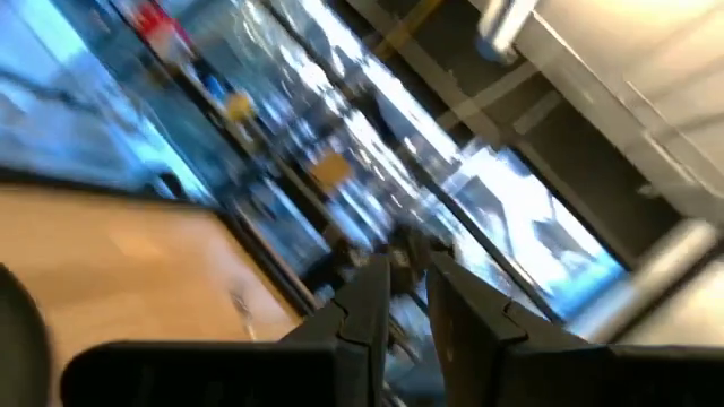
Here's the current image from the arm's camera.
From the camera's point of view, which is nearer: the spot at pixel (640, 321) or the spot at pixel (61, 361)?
the spot at pixel (61, 361)
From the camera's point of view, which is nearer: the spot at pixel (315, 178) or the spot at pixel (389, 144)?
the spot at pixel (315, 178)
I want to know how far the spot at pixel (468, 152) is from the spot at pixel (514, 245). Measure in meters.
0.90 metres
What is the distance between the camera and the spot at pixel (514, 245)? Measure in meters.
3.16 metres
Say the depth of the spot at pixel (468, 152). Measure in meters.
3.08 metres
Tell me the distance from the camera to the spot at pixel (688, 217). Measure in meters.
2.97 metres
